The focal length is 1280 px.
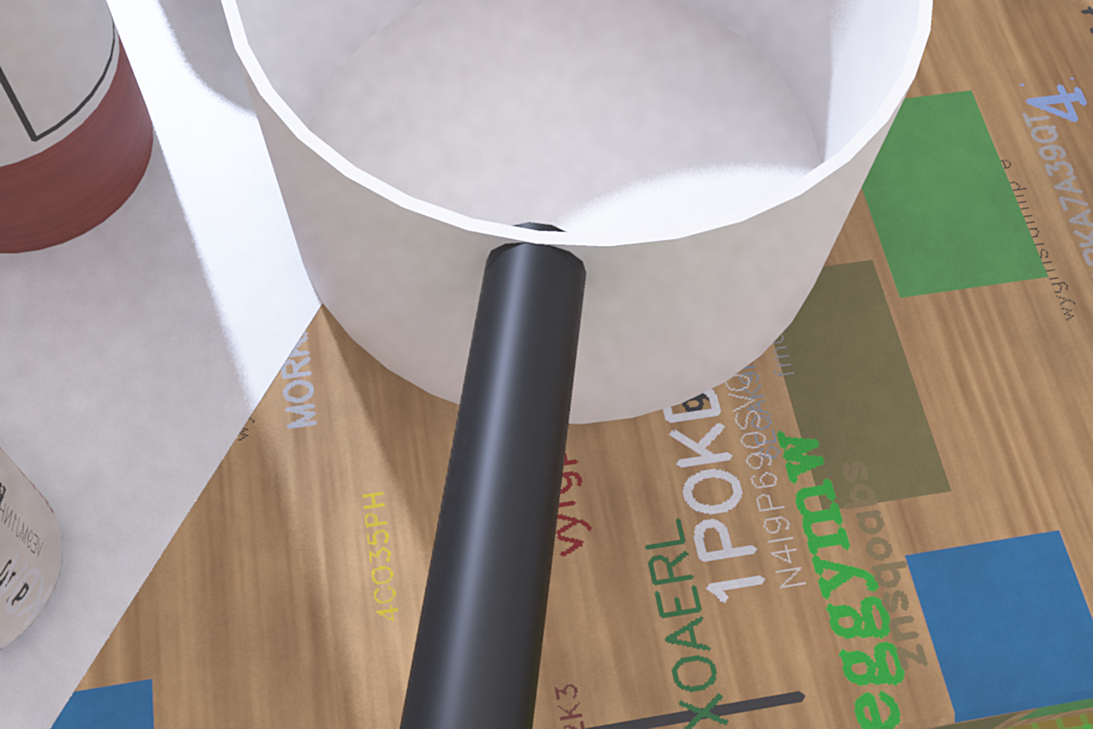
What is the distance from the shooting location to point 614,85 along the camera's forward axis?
0.402m

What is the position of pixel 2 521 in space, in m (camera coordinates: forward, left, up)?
(0.287, 0.122, -0.035)

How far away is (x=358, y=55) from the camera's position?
40.5cm

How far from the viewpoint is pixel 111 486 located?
0.340m

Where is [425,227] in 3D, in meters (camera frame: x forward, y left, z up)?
(0.274, 0.026, 0.029)

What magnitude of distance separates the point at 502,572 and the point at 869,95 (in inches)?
7.43

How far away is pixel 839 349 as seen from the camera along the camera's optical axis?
36.6 cm

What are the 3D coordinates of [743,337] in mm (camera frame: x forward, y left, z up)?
(336, -52, 7)

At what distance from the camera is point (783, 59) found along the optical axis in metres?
0.400

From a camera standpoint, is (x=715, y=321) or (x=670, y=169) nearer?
(x=715, y=321)

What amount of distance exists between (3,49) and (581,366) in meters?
0.159

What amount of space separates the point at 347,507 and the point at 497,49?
15.8 centimetres

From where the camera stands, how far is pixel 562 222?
1.241 ft

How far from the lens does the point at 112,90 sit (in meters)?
0.353

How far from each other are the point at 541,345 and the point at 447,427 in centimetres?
10.5

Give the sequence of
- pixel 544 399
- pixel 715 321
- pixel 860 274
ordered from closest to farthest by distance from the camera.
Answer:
pixel 544 399, pixel 715 321, pixel 860 274

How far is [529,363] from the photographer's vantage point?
24.8 centimetres

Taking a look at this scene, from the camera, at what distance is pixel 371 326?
1.117 ft

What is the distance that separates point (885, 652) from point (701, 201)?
141 mm

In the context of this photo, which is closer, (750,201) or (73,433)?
(73,433)

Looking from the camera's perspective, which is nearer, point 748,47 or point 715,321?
point 715,321

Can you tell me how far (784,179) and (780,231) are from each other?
0.106m

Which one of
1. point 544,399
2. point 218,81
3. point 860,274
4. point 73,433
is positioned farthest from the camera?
point 218,81
